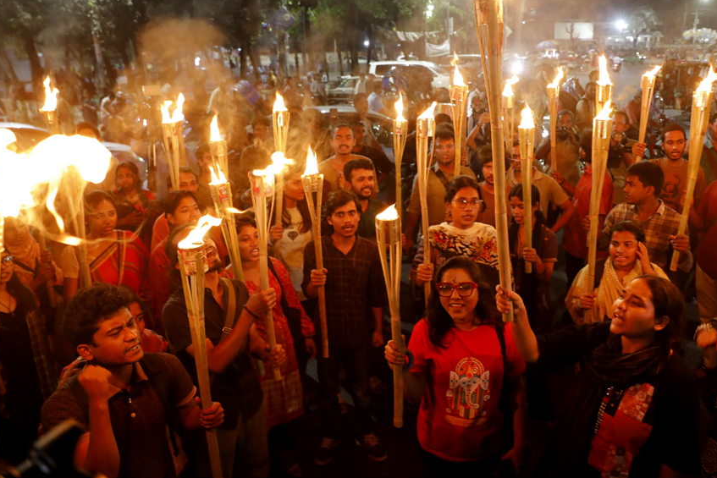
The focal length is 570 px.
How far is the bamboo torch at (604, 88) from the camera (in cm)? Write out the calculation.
Endpoints: (602, 54), (600, 112)
Real size ≈ 37.1 cm
Size in the image = √((602 - 600)² + (112 - 54)²) = 58 px
Depth = focal length · real size / size in the image = 570 · 37.1 / 58 = 364.6 cm
